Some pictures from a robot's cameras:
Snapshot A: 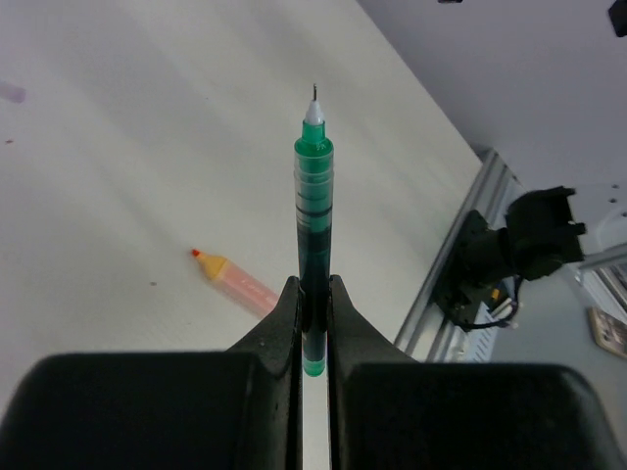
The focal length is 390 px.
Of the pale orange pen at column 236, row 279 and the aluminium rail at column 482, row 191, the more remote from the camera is the aluminium rail.
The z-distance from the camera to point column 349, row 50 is 0.565 m.
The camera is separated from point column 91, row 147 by 0.293 m.
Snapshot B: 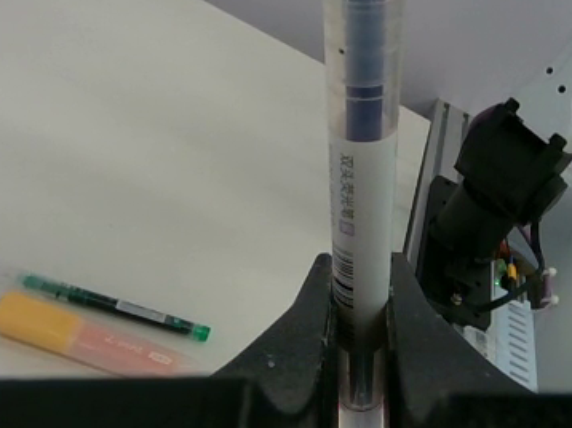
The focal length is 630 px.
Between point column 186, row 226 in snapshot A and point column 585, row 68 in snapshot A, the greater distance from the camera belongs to point column 585, row 68 in snapshot A.
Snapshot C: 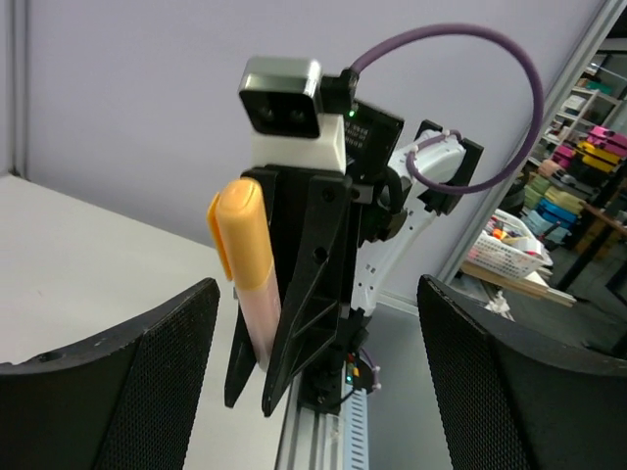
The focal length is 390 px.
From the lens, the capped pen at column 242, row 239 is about 0.139 m away.
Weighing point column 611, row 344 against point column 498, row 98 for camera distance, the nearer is point column 498, row 98.
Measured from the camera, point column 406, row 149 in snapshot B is 0.701 m away.
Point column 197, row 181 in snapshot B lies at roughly 0.522 m from the camera.
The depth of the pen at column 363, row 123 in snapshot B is 0.088 m.
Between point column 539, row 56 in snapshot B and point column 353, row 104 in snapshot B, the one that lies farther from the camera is point column 539, row 56 in snapshot B.
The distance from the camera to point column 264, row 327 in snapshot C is 0.180 m.
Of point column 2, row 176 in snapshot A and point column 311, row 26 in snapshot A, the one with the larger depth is point column 311, row 26 in snapshot A.
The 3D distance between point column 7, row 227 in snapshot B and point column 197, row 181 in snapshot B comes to 0.149 m.
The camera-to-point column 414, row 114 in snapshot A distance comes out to 0.606 m.
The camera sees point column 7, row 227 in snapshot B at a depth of 0.420 m.
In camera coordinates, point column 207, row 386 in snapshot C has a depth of 0.568 m.
